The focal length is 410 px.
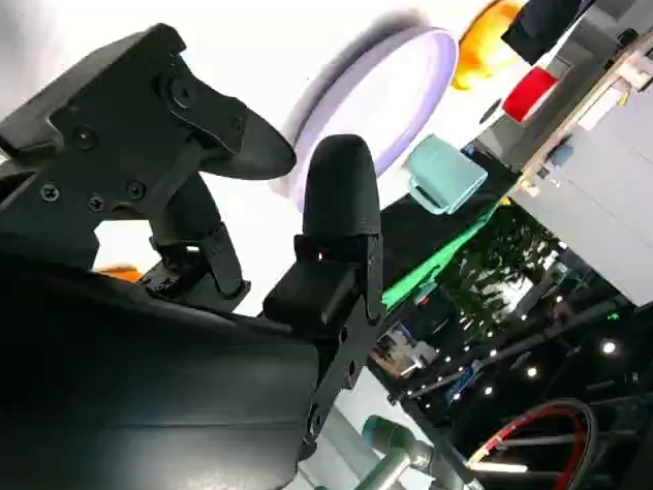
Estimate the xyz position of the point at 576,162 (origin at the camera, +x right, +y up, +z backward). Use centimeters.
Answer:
(135.8, 44.8, -219.1)

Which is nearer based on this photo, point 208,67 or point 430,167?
point 208,67

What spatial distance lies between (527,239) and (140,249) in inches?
171.76

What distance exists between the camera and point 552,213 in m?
2.478

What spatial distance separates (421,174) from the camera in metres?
0.566

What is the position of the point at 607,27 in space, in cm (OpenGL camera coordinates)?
(115.8, 90.0, -166.6)

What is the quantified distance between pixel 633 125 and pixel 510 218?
7.115ft

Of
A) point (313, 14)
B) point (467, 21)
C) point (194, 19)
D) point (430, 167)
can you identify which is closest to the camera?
point (194, 19)

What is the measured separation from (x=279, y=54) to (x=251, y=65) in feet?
0.065

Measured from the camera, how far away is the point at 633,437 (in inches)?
113.11

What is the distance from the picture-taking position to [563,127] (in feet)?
5.864

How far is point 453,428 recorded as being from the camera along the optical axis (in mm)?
4979

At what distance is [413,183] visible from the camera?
1.929 ft

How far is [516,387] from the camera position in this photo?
4.658 metres

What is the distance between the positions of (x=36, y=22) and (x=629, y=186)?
8.538 ft

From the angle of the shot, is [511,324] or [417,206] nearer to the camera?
[417,206]

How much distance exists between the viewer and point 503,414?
15.447ft

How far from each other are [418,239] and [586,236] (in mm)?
1900

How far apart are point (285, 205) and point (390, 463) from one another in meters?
1.106

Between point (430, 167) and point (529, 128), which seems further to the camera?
point (529, 128)

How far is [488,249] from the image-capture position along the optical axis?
422.4 cm

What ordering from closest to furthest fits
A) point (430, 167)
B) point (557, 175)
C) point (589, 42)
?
point (430, 167) → point (589, 42) → point (557, 175)

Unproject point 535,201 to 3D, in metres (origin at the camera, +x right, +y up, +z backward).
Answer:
(1.292, 0.271, -2.491)
